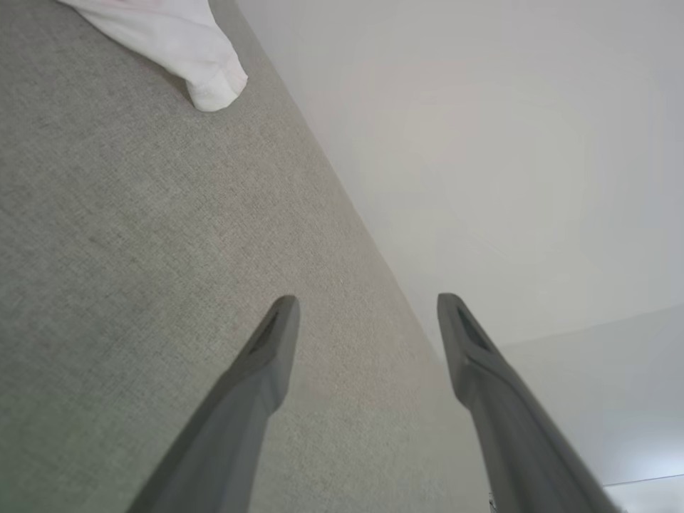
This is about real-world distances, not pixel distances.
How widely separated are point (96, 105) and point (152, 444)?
0.156 m

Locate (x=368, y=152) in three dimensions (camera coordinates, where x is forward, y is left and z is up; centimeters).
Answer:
(60.5, -4.5, 17.7)

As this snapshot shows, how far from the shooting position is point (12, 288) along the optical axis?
0.413 ft

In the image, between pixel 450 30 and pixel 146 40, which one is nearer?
pixel 146 40

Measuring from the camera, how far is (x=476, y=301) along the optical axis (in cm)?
74.3

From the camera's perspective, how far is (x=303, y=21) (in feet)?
1.677

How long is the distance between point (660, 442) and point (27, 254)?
4.750 feet

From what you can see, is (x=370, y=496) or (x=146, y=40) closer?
(x=146, y=40)

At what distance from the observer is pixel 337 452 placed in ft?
0.790

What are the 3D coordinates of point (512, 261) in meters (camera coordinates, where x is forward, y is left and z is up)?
(0.676, -0.344, -0.010)

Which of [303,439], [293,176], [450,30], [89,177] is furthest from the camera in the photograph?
[450,30]

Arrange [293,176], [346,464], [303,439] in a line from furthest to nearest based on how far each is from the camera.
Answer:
[293,176]
[346,464]
[303,439]

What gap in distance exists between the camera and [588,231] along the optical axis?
609mm

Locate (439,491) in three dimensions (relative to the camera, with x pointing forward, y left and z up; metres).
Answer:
(0.369, -0.109, -0.265)

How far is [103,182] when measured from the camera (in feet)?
0.538

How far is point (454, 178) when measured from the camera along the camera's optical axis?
0.603 m

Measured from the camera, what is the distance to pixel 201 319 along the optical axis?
0.183 m

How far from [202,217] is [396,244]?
53.1 cm

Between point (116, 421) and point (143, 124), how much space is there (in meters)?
0.144

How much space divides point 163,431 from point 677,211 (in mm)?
801

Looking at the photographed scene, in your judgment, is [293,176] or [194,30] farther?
[293,176]

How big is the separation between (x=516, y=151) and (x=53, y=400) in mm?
621

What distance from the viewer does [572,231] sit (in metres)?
0.615
